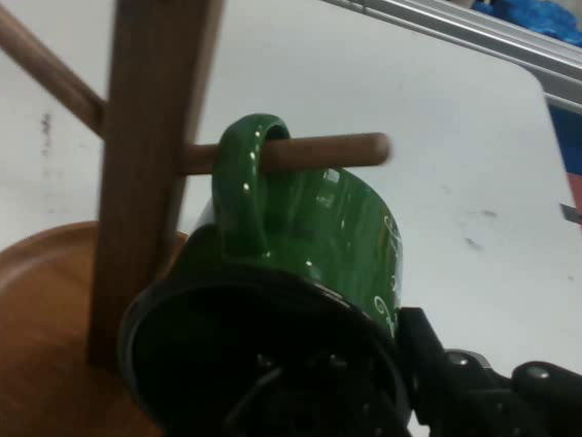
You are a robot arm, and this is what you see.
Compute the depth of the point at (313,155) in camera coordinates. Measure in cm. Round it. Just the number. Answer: 17
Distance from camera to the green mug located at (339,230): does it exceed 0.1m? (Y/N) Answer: Y.
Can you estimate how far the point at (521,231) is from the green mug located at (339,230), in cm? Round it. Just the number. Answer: 32
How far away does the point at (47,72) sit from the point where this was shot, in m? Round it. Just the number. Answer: 0.18
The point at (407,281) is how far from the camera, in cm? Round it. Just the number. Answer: 39
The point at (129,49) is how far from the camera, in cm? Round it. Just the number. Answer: 15
